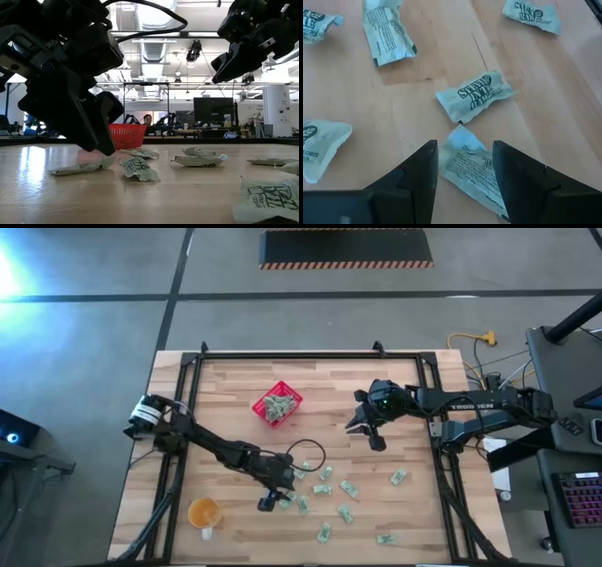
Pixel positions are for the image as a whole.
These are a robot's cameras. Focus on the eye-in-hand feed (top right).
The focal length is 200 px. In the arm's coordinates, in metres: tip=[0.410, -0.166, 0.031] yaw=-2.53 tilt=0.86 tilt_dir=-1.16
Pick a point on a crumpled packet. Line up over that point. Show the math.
Crumpled packet: pixel (466, 163)
Going straight down, the gripper lands at: (461, 154)
Error right in the picture ≈ 0.002 m
Error up in the picture ≈ -0.005 m
Picture right, in the arm's axes = (cos(yaw), sin(yaw)) = (cos(-2.53), sin(-2.53)) = (-0.819, -0.574)
Picture up, in the arm's axes = (-sin(yaw), cos(yaw)) = (0.574, -0.819)
Move = error right × picture right + error up × picture up = 0.002 × (-0.819, -0.574) + (-0.005) × (0.574, -0.819) = (-0.005, 0.003) m
Goal = tip + move = (0.410, -0.166) + (-0.005, 0.003) = (0.405, -0.163) m
Distance to move = √((-0.005)² + 0.003²) = 0.006 m
Lined up to begin with (within 0.02 m)? 0.006 < 0.02, so yes
